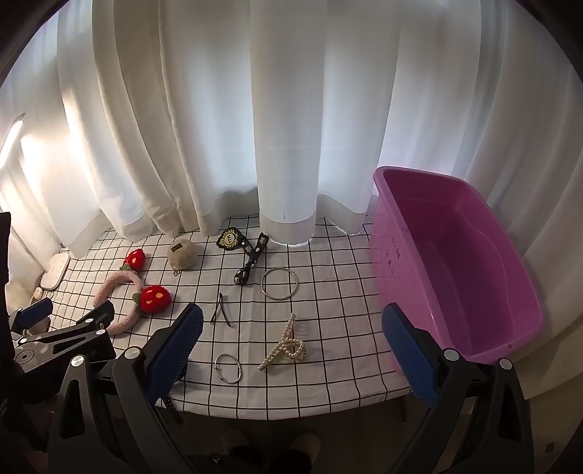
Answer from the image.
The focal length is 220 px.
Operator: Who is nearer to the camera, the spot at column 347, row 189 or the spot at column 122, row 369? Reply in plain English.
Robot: Weighing the spot at column 347, row 189 against the spot at column 122, row 369 for camera distance, the nearer is the spot at column 122, row 369.
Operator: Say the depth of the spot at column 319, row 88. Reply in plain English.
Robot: From where the picture was taken, the spot at column 319, row 88 is about 28.1 cm away.
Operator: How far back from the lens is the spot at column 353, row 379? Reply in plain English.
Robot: The z-distance from the camera to the spot at column 353, row 379 is 31.2 cm.
